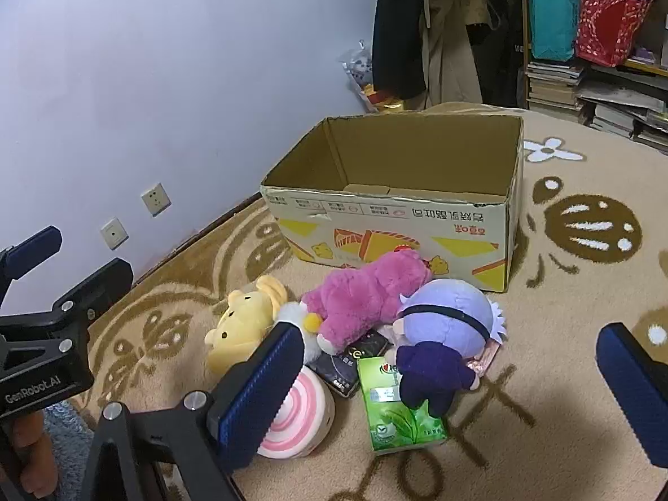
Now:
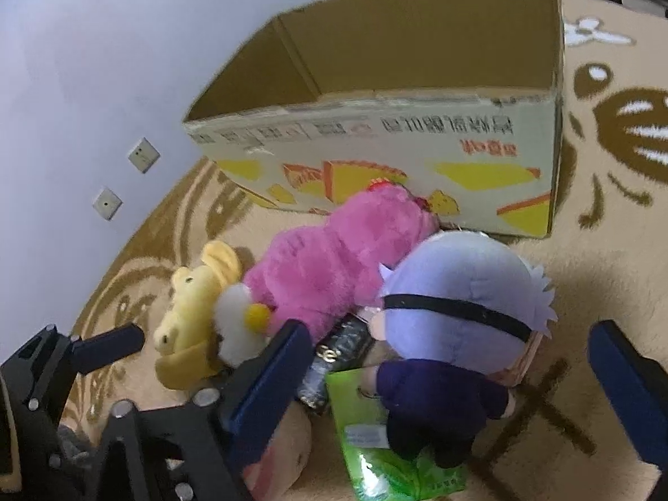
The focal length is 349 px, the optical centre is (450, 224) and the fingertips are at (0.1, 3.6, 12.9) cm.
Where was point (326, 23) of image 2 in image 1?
[363, 133]
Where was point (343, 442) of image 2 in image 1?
[367, 400]
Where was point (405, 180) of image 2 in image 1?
[418, 247]
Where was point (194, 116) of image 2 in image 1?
[270, 183]
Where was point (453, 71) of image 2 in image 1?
[449, 179]
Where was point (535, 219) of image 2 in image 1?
[496, 277]
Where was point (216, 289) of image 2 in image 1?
[270, 306]
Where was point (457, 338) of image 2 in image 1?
[446, 329]
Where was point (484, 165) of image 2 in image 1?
[466, 240]
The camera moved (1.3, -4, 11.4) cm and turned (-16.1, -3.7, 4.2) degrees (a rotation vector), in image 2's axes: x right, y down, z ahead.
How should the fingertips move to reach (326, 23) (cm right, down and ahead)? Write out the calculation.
Same point in image 1: (363, 133)
Lens distortion: too large to triangulate
Depth by eye: about 24.7 cm
Right of the camera: about -10.6 cm
Down from the camera: about -17.1 cm
From the fingertips = (right, down, depth) - fingertips = (-10.6, -17.1, 24.7) - (0.1, 3.6, 12.9) = (-10.7, -20.7, 11.8) cm
If I closed now, would that point be between the fingertips? no
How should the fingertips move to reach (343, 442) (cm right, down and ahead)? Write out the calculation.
Same point in image 1: (367, 400)
Lens distortion: too large to triangulate
Depth by eye: about 13.4 cm
Right of the camera: about -5.0 cm
Down from the camera: about 10.2 cm
From the fingertips = (right, down, depth) - fingertips = (-5.0, 10.2, 13.4) - (0.1, 3.6, 12.9) = (-5.1, 6.6, 0.5) cm
If I closed now, would that point be between the fingertips? no
